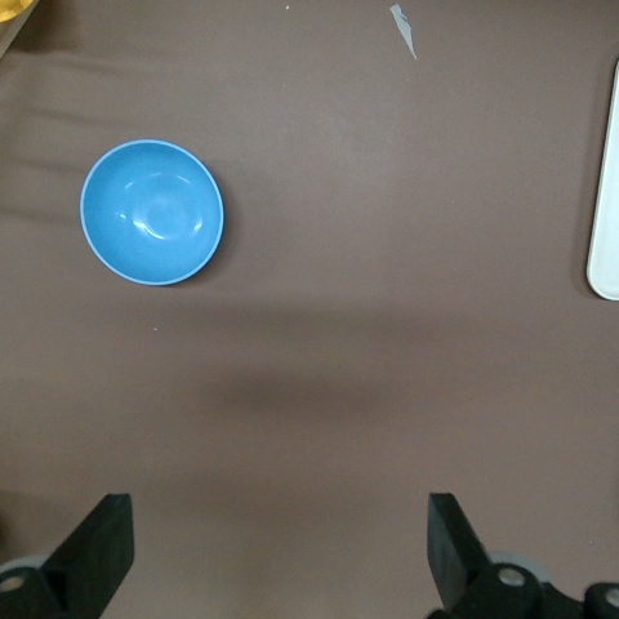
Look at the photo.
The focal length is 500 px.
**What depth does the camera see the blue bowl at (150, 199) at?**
0.501 m

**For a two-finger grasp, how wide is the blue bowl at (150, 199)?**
0.135 m

